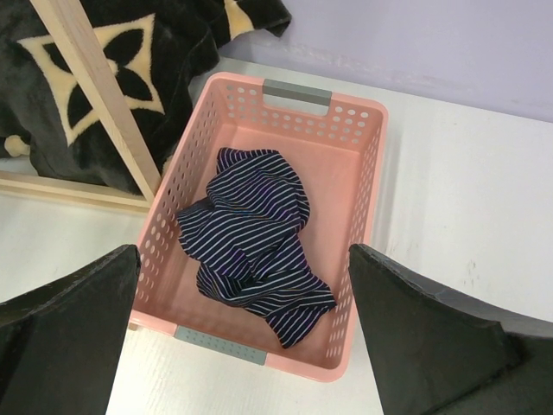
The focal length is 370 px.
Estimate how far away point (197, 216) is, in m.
0.366
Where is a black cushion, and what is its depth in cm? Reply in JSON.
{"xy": [29, 78], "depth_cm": 34.7}
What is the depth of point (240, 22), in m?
0.496
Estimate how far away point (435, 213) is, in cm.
44.4
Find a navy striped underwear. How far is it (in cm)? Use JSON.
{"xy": [253, 234], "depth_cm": 34.9}
